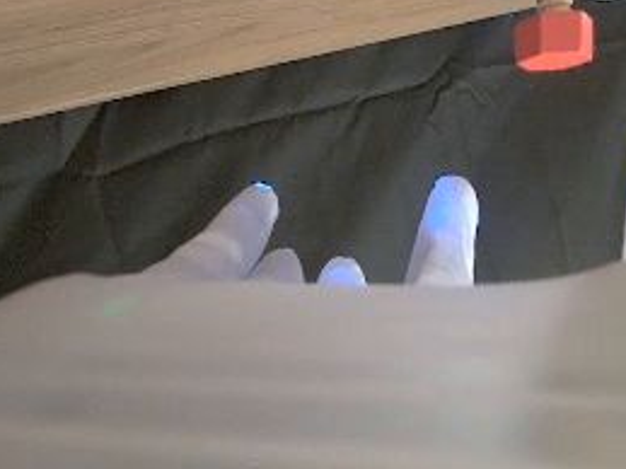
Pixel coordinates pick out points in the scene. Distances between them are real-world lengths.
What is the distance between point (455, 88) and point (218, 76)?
0.27 meters

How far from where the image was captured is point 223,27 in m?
0.46

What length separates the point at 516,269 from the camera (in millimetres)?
607

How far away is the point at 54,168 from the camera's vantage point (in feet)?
1.77

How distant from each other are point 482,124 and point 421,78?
0.09 metres

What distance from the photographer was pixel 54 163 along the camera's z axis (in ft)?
1.77

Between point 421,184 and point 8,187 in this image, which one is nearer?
point 8,187

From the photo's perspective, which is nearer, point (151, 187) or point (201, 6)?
point (201, 6)

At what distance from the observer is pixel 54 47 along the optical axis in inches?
16.18

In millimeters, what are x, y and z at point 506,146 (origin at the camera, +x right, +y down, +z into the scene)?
(234, -98, 619)

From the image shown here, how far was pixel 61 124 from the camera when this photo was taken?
21.17 inches

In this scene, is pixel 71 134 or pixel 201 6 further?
pixel 71 134

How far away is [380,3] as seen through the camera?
0.52 metres

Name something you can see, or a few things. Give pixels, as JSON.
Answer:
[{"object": "red screw", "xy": [554, 37]}]

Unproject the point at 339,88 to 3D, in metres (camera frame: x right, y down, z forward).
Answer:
(0.033, -0.148, 0.589)

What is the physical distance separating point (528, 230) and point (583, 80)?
7.99 inches

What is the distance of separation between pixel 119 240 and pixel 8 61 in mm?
179

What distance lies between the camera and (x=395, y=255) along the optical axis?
1.908ft
